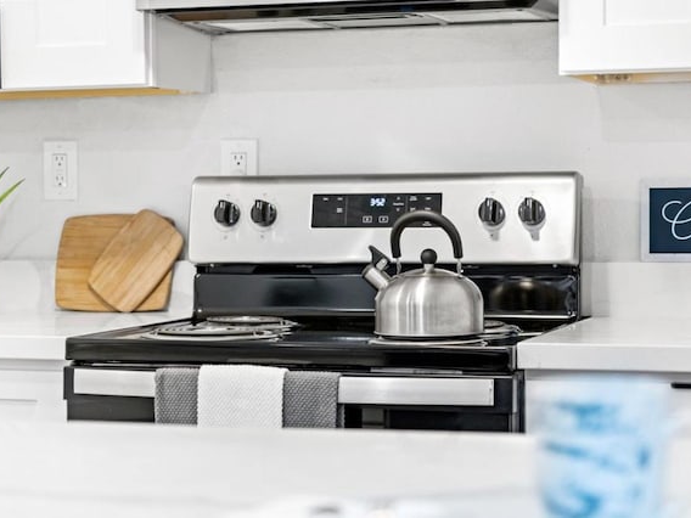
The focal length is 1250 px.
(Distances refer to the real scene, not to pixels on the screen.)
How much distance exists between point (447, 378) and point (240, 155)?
1067 millimetres

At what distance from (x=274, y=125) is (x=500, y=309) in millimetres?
718

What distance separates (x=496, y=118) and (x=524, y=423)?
92 centimetres

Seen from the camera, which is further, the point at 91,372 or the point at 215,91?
the point at 215,91

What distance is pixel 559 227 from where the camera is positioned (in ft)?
8.30

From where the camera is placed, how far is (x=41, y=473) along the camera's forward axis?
1067 mm

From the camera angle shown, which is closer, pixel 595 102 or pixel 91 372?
pixel 91 372

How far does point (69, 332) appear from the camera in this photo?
7.85ft

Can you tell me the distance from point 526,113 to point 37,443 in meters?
1.78

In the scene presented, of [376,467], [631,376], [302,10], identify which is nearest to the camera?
[376,467]

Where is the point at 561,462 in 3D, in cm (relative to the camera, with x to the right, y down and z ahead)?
(12, 12, 71)

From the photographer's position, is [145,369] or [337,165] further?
[337,165]

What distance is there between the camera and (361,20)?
269 cm

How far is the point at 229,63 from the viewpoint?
2.93m

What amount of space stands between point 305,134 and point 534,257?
2.16ft

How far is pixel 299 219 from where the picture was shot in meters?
2.70

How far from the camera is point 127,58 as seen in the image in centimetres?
260

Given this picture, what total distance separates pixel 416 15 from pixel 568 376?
2.91ft

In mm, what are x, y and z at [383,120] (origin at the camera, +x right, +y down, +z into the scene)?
(87, -314, 2839)

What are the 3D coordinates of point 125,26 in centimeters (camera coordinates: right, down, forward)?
(-46, -48, 260)

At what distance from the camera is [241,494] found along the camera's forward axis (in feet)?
3.14

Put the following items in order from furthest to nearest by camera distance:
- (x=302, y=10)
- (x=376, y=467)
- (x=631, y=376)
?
(x=302, y=10)
(x=631, y=376)
(x=376, y=467)

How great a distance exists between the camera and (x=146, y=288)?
114 inches
